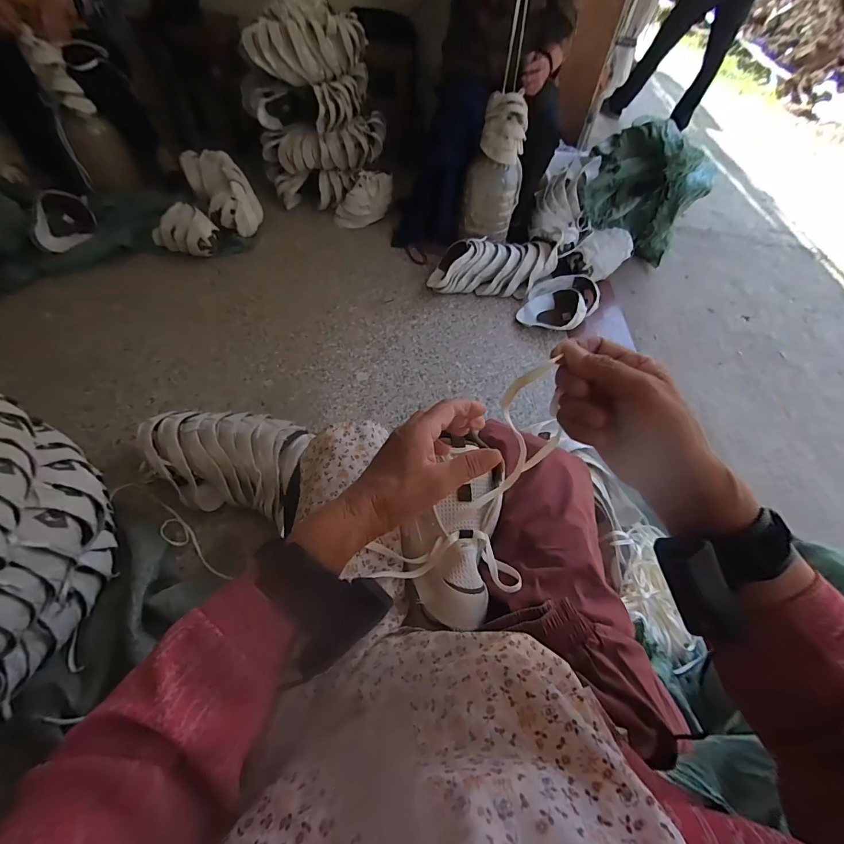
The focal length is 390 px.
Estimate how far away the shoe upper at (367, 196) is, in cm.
148.1
